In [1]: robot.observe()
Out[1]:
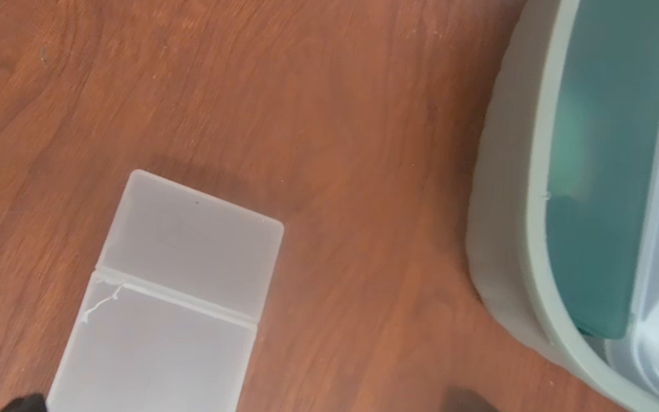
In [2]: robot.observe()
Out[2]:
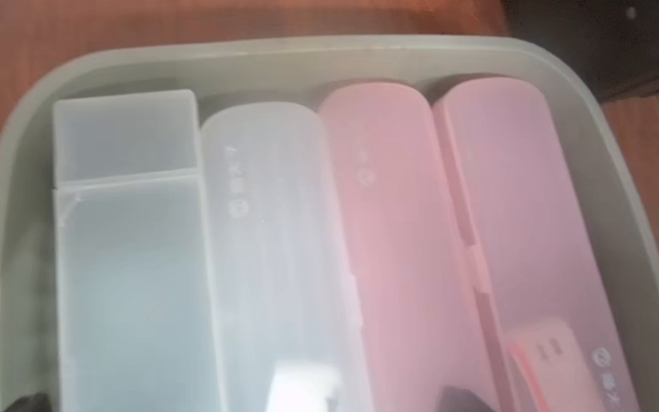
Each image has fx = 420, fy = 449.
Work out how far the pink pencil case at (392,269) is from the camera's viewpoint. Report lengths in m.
0.258
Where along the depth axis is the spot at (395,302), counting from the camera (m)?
0.254
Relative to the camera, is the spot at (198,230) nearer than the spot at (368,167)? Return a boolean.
true
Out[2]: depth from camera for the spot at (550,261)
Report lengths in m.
0.288
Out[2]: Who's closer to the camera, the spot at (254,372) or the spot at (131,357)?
spot at (131,357)
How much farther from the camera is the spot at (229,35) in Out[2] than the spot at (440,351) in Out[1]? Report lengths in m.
0.051
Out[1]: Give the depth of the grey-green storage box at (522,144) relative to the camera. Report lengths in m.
0.201
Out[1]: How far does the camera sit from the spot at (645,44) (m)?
0.281
